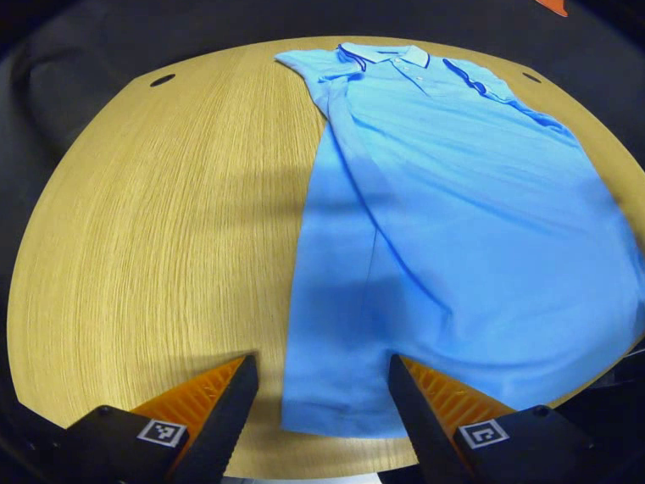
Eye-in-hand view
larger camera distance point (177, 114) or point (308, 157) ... Point (177, 114)
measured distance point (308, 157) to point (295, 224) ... 3 inches
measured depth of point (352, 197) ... 8 inches
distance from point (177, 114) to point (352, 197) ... 11 inches
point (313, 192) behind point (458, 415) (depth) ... 5 inches
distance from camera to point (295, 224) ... 8 inches
